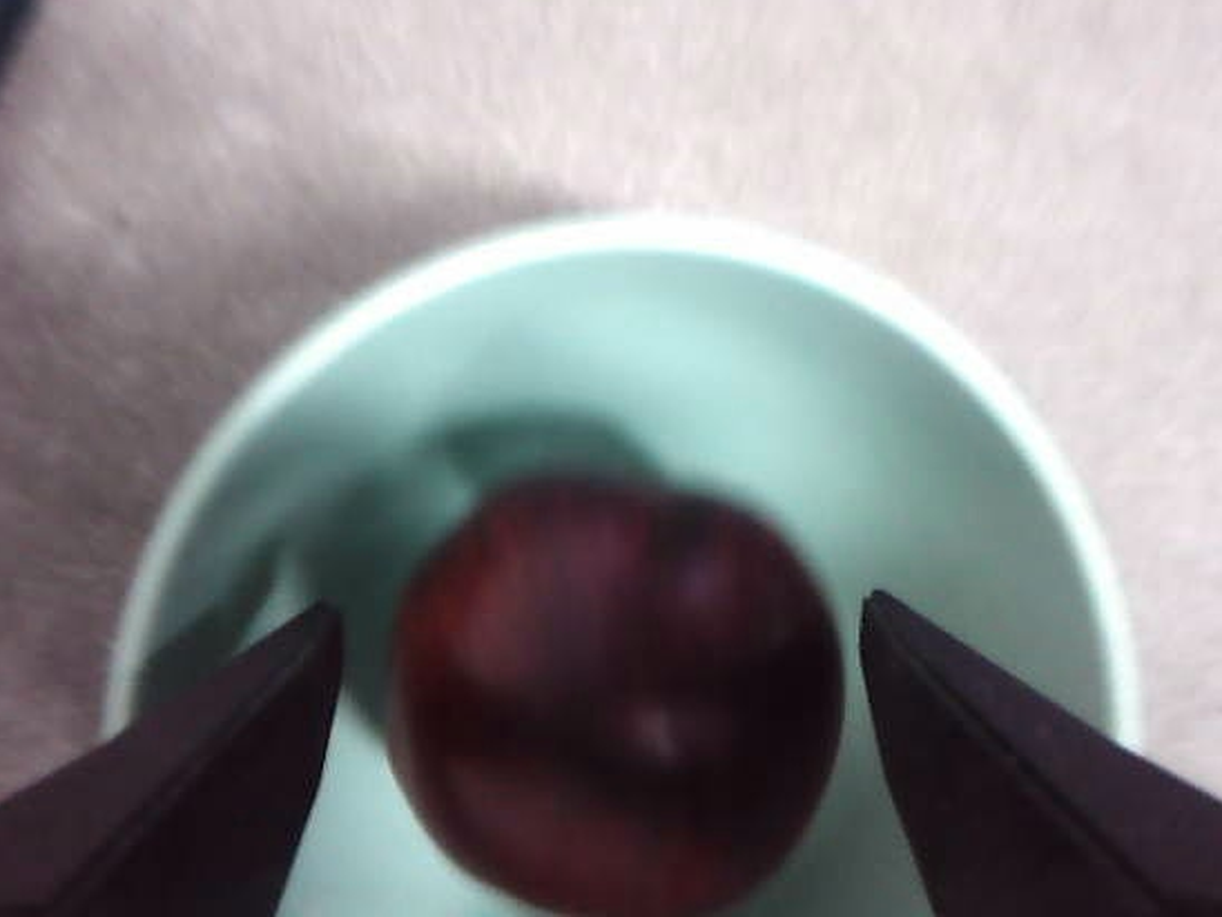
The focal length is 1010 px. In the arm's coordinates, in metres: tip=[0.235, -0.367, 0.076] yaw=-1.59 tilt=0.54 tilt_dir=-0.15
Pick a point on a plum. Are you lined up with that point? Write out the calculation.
Plum: pixel (623, 683)
Spot straight below the gripper: (613, 626)
Gap right in the image ≈ 0.000 m
Gap up in the image ≈ -0.006 m
Image right, in the arm's axes = (cos(yaw), sin(yaw)) = (cos(-1.59), sin(-1.59)) = (-0.019, -1.000)
Image up, in the arm's axes = (-sin(yaw), cos(yaw)) = (1.000, -0.019)
Move = gap right × image right + gap up × image up = 0.000 × (-0.019, -1.000) + (-0.006) × (1.000, -0.019) = (-0.006, 0.000) m
Target = tip + move = (0.235, -0.367) + (-0.006, 0.000) = (0.229, -0.367) m
Distance to move = √((-0.006)² + 0.000²) = 0.006 m
Lined up (within 0.02 m)? 0.006 < 0.02, so yes
